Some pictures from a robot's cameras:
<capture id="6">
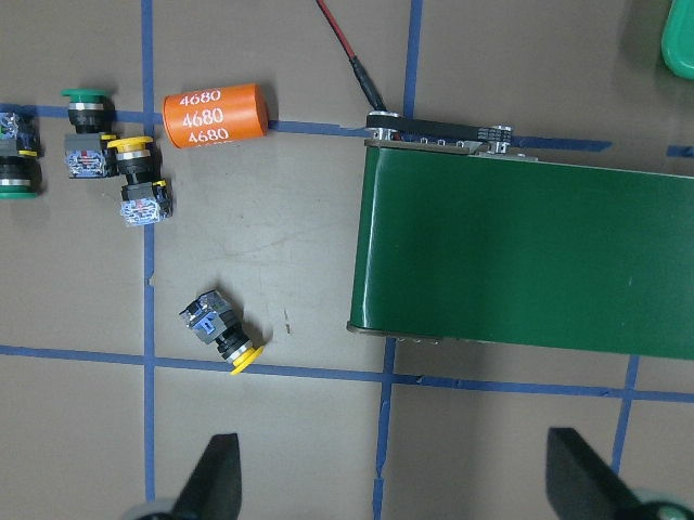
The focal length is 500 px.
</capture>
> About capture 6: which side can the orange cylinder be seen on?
Left.
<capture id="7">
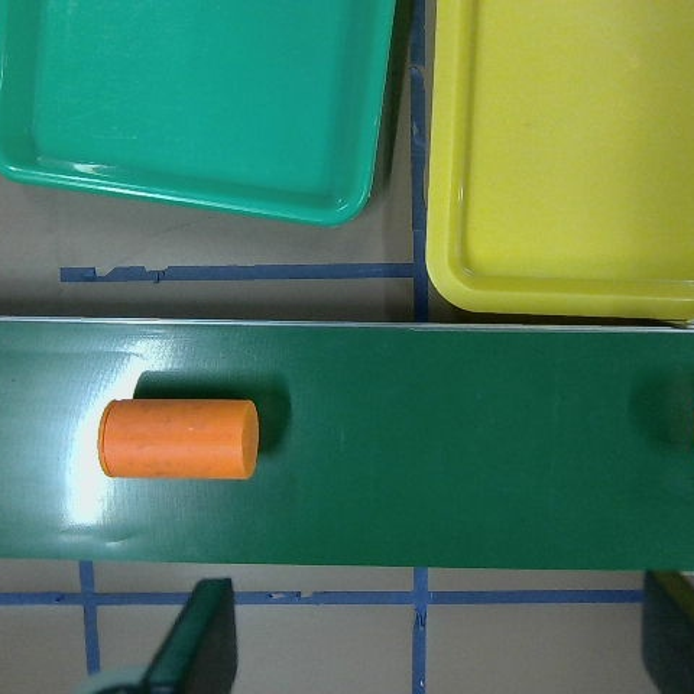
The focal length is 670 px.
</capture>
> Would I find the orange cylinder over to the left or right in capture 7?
Left.
